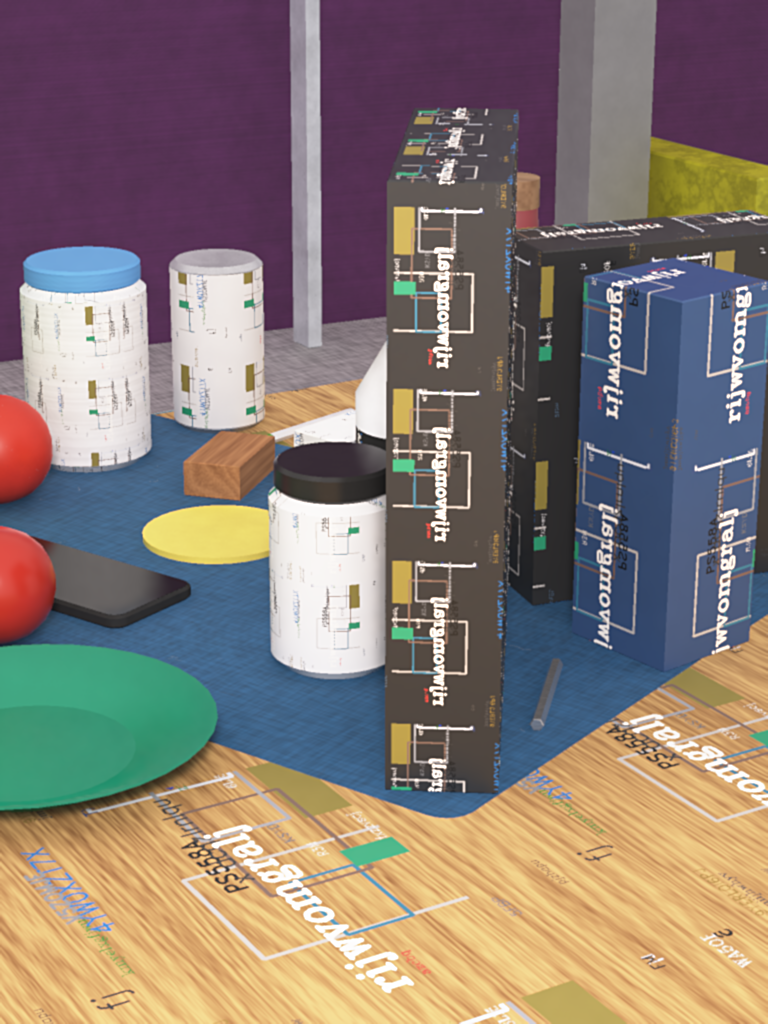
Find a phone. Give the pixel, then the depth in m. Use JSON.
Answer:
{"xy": [109, 588], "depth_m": 1.274}

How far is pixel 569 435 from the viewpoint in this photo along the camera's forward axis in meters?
1.244

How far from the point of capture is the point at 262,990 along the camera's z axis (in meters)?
0.886

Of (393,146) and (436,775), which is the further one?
(393,146)

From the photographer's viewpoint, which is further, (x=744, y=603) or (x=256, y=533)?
(x=256, y=533)

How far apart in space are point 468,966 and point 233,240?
12.054 feet

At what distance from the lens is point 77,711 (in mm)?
1125

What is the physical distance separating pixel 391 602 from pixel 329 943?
0.564ft

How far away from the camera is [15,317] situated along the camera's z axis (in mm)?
4335

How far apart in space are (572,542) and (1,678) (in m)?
0.339

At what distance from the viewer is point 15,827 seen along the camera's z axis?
39.99 inches

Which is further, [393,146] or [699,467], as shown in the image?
[393,146]

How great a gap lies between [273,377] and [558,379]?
3.047m

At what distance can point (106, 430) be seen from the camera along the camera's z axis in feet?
4.869

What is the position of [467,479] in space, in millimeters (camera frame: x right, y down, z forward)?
(38, -15, 995)

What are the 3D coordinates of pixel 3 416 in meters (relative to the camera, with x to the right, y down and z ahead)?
(-0.243, -0.061, 1.403)

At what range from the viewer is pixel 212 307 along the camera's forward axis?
1544 mm

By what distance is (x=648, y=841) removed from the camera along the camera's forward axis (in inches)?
39.57
